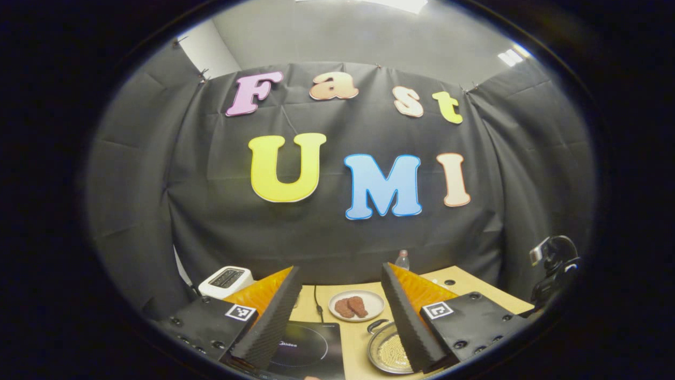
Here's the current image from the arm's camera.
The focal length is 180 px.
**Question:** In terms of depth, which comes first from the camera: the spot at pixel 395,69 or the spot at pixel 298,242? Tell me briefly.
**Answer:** The spot at pixel 298,242.

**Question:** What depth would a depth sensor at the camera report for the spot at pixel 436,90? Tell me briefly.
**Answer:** Looks like 81.8 centimetres.

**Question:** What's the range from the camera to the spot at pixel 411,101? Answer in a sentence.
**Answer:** Its depth is about 78.3 centimetres.

